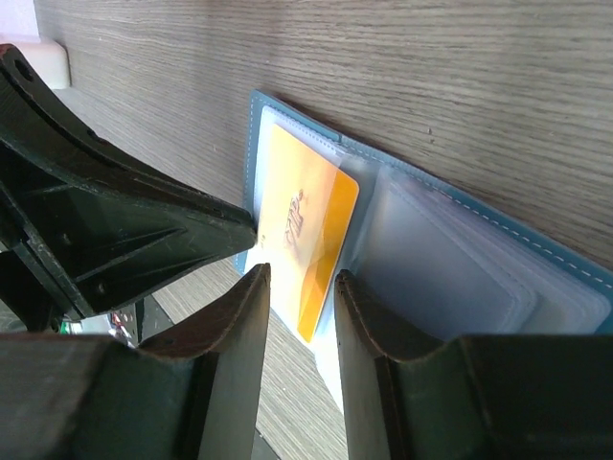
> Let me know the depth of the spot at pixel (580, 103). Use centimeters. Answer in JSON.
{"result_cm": 8.7}
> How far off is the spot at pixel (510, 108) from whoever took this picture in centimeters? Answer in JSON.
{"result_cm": 9.8}
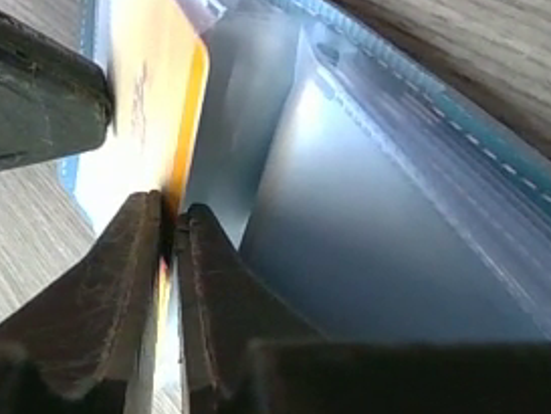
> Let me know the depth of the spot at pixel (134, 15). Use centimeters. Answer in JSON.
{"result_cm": 15.3}
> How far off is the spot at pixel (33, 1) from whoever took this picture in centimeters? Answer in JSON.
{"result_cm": 21.5}
